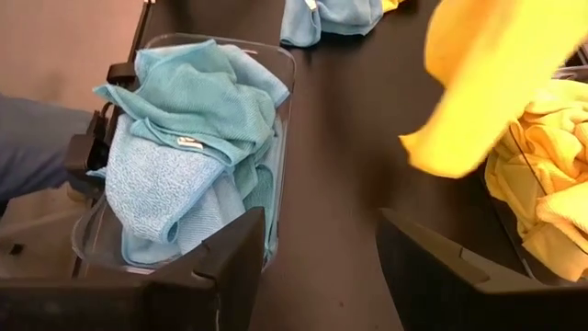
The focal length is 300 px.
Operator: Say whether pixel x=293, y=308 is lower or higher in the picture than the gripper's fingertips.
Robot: lower
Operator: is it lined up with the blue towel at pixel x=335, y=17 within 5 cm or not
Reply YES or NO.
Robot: NO
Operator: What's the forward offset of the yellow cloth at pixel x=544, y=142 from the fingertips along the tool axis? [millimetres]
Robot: about 219 mm
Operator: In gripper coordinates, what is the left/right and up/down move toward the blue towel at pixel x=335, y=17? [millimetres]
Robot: right 51 mm / up 113 mm
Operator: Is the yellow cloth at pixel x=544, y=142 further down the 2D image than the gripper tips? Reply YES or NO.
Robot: NO
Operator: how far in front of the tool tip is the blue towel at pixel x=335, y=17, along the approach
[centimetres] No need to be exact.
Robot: about 43 cm
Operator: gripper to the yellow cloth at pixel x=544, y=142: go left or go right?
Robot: right
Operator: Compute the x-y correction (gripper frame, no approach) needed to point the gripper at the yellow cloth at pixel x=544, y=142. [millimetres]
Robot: right 262 mm / down 33 mm
